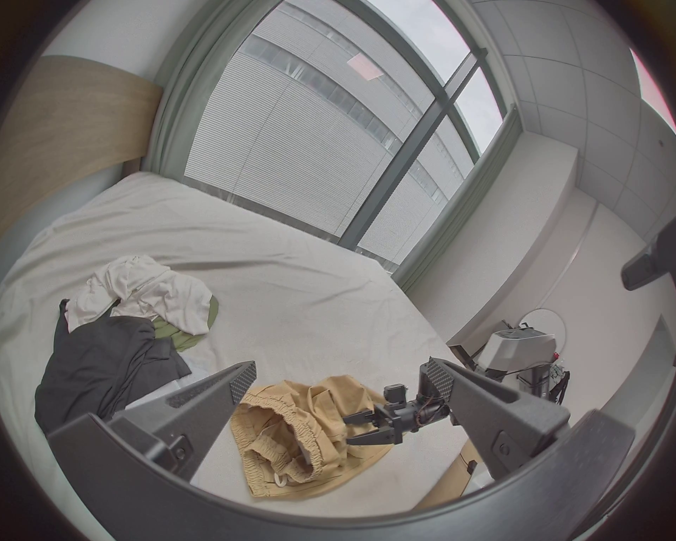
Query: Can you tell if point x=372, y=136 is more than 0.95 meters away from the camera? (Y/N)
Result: Y
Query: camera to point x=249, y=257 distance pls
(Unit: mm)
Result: 659 millimeters
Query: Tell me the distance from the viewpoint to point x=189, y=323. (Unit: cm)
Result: 32.1 centimeters
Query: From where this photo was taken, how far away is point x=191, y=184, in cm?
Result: 89.1 centimeters
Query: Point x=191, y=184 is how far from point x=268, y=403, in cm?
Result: 127.7 centimeters
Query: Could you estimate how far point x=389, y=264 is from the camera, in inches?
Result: 76.1 inches
